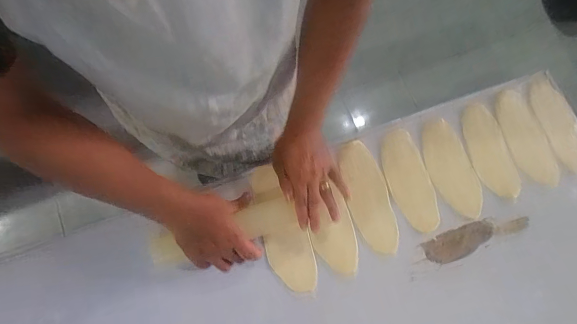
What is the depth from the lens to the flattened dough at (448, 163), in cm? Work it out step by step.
Edge pixels: (427, 121), (474, 220)
Physical span across the view: about 20.1 cm
Apparent span = sqrt((474 - 427)^2 + (220 - 121)^2) = 110 px
Focal length: about 340 px
Depth = focal length * physical span / apparent span = 340 * 20.1 / 110 = 62.1 cm
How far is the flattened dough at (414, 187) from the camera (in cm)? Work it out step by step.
Edge pixels: (388, 132), (429, 232)
Physical span across the view: about 19.6 cm
Apparent span = sqrt((429 - 388)^2 + (232 - 132)^2) = 108 px
Depth = focal length * physical span / apparent span = 340 * 19.6 / 108 = 61.7 cm
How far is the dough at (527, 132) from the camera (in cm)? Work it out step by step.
Edge pixels: (503, 90), (546, 185)
Physical span across the view: about 19.6 cm
Apparent span = sqrt((546 - 503)^2 + (185 - 90)^2) = 104 px
Depth = focal length * physical span / apparent span = 340 * 19.6 / 104 = 64.1 cm
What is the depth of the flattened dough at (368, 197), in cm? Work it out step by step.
Edge pixels: (351, 141), (384, 254)
Physical span across the view: about 20.7 cm
Apparent span = sqrt((384 - 351)^2 + (254 - 141)^2) = 118 px
Depth = focal length * physical span / apparent span = 340 * 20.7 / 118 = 59.6 cm
